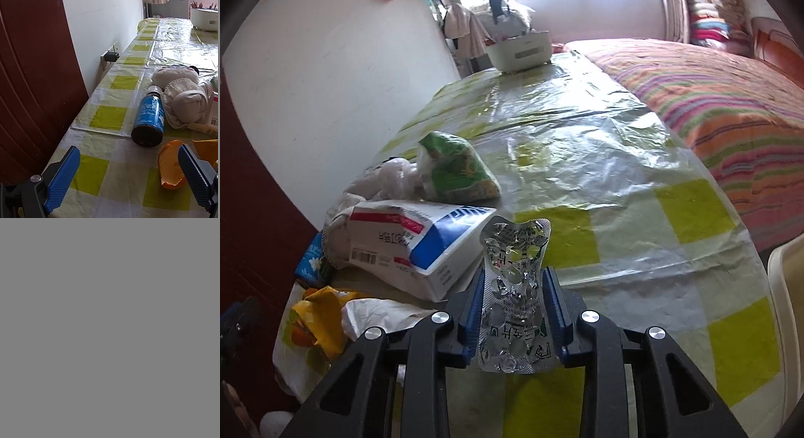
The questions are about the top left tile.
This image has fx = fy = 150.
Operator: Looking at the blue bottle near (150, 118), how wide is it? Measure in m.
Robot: approximately 0.038 m
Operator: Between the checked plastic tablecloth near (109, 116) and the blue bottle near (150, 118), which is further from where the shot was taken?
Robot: the checked plastic tablecloth
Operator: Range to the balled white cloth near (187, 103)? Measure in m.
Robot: approximately 0.206 m
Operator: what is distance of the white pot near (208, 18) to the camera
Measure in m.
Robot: approximately 0.589 m
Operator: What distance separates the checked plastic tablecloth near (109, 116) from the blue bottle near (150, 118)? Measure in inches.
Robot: approximately 3.6 in
